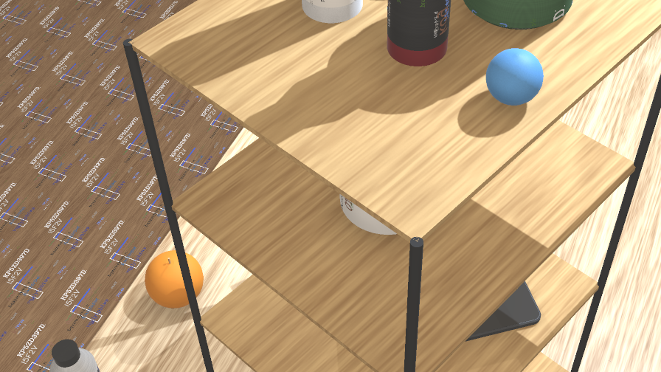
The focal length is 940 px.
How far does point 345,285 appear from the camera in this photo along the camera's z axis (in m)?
0.81

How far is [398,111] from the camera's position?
668mm

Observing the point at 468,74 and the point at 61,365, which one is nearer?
the point at 468,74

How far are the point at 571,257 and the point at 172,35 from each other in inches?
29.96

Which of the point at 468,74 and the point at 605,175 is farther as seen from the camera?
the point at 605,175

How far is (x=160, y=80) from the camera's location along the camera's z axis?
9.487 ft

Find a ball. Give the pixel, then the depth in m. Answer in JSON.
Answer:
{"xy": [514, 77], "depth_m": 0.639}

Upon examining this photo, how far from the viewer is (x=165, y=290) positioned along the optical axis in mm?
1219

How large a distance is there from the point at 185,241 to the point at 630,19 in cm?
78.5

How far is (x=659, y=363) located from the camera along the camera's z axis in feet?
3.89

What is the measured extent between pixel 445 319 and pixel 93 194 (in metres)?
1.96

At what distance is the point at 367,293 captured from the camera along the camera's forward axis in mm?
798

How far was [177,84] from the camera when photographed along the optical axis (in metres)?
2.88

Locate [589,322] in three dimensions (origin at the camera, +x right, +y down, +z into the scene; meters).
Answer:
(0.297, 0.157, 1.079)

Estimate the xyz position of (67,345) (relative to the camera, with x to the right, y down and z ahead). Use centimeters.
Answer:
(-30.5, 18.5, 108.7)

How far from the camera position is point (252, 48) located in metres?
0.72

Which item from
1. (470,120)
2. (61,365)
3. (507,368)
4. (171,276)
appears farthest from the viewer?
(171,276)

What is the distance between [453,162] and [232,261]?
0.73m
